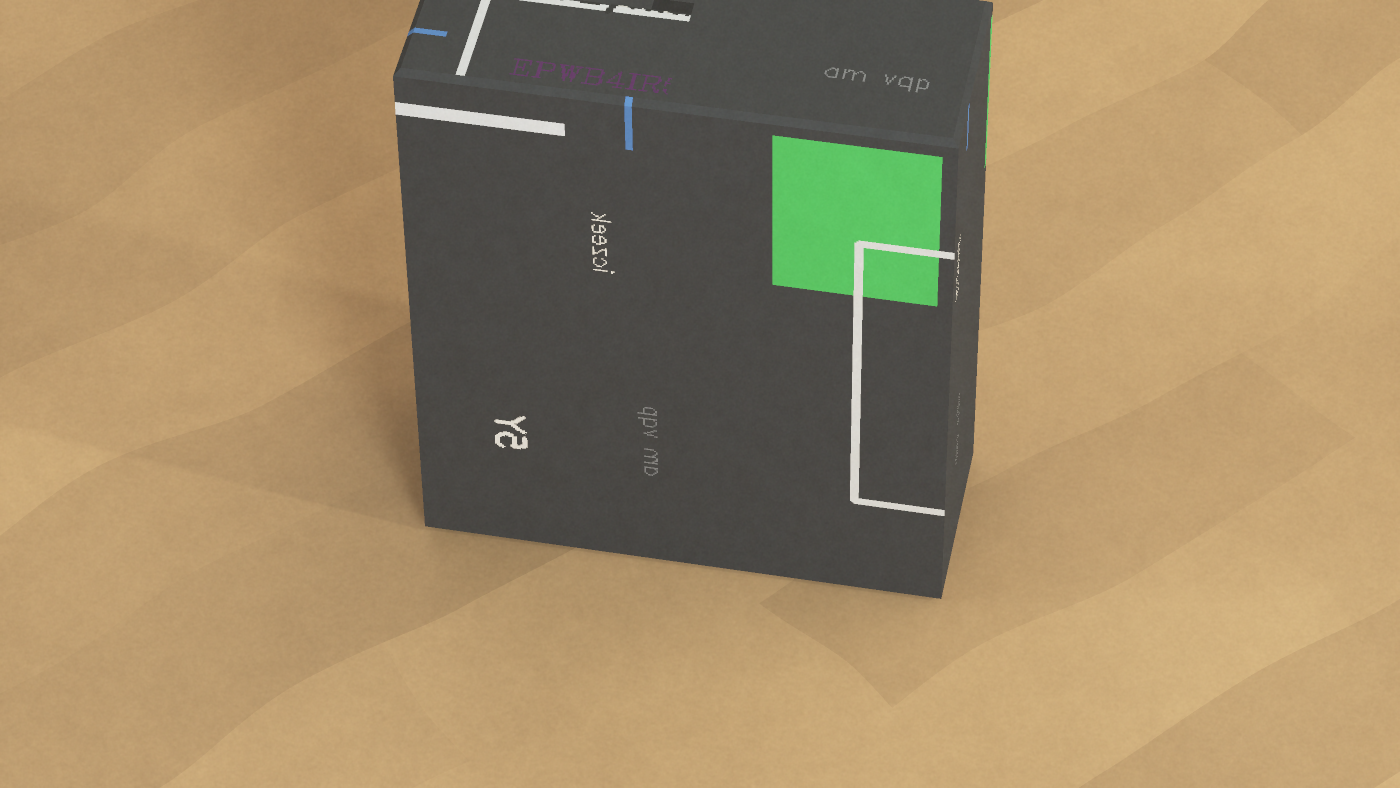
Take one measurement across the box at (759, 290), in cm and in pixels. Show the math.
Physical span ~ 7.1 cm
Edge pixels: (407, 275), (979, 300)
Span in pixels = sqrt((979 - 407)**2 + (300 - 275)**2) = 573 px
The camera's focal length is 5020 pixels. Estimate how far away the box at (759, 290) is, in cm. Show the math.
Depth = focal length * physical span / span in pixels = 5020 * 7.1 / 573 = 62.2 cm
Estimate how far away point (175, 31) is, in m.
0.722
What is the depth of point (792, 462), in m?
0.631
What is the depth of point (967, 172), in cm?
60.1
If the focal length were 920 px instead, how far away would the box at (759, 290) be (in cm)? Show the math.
Depth = focal length * physical span / span in pixels = 920 * 7.1 / 573 = 11.4 cm
